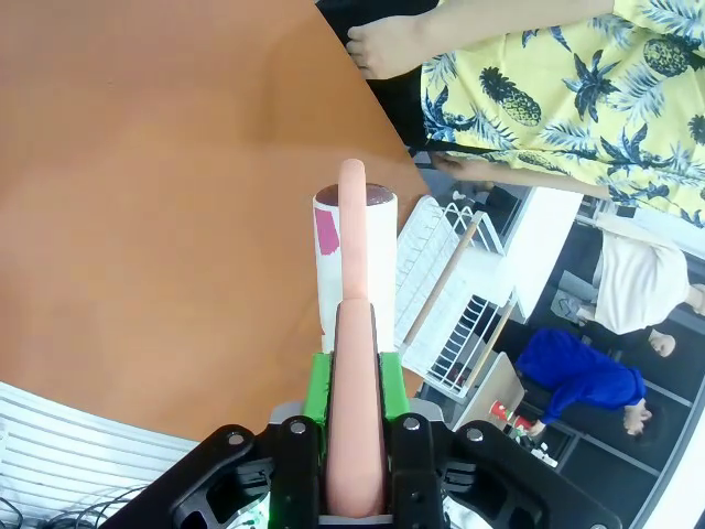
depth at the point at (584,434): 3.582 m
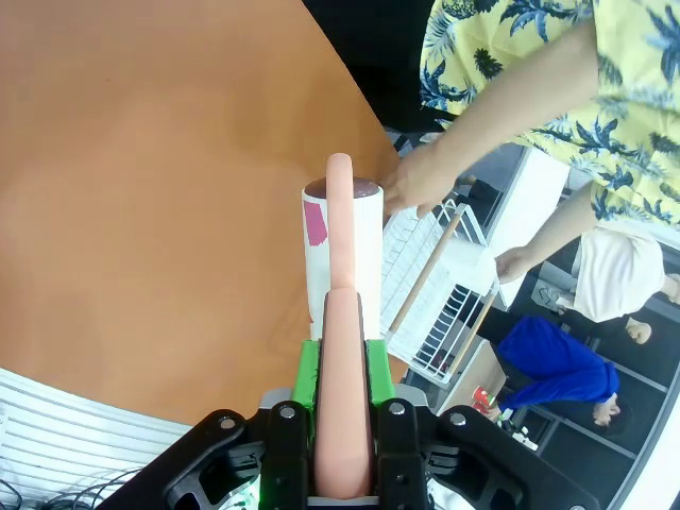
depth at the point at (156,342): 0.464 m
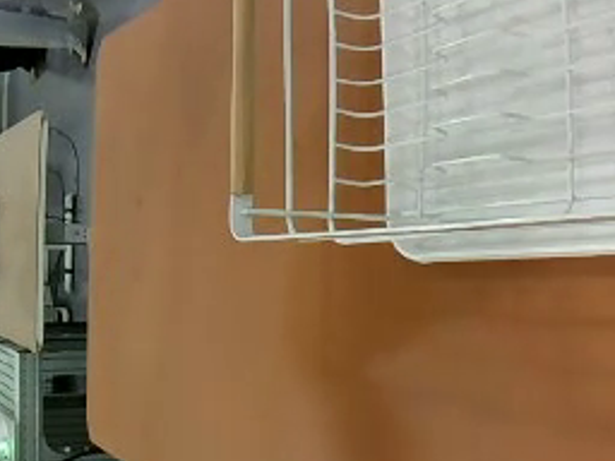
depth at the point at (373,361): 0.681 m
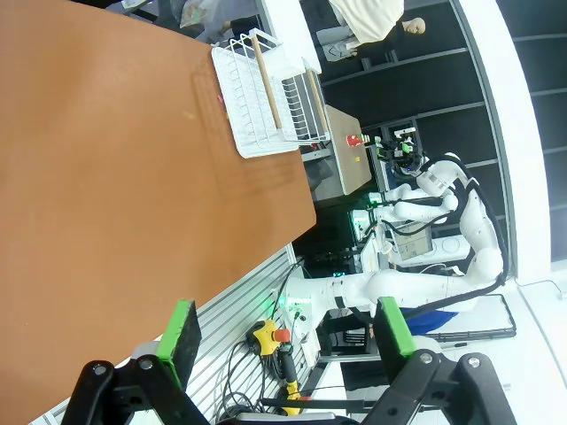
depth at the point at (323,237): 2.205 m
